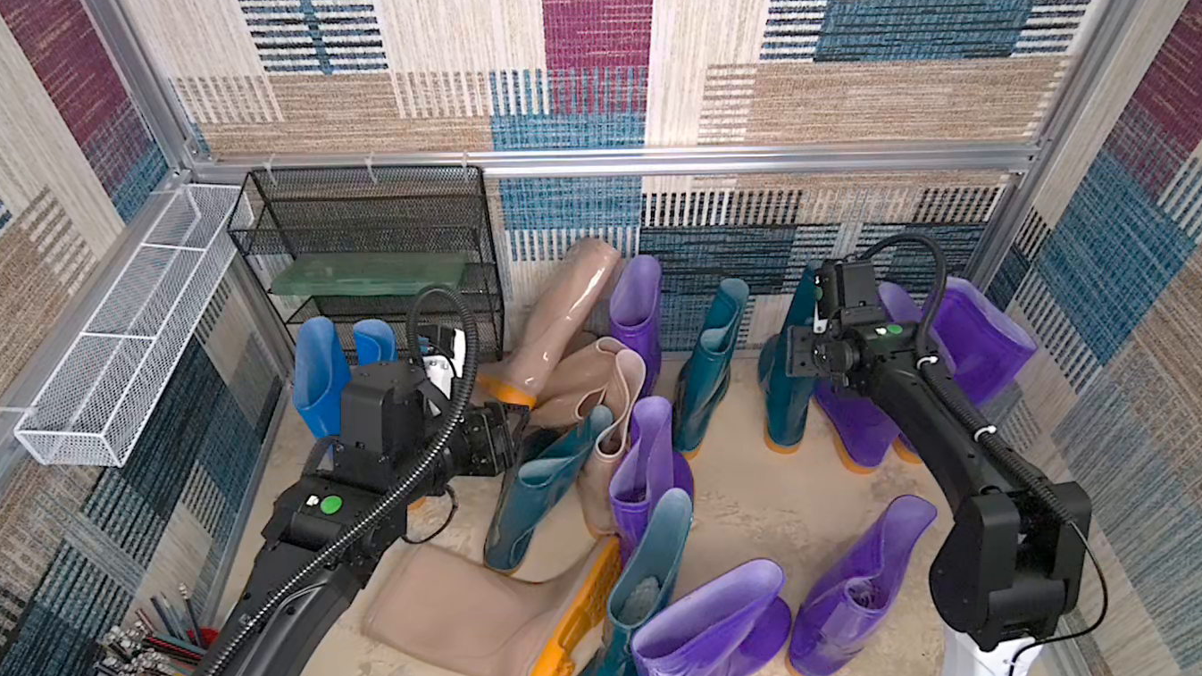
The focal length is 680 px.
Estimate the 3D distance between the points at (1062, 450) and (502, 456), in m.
0.82
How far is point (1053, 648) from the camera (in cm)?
91.0
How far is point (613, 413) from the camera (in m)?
0.84
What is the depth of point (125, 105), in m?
0.85
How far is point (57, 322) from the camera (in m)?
0.73
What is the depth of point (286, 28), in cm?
82.6
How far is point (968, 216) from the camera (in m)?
1.06
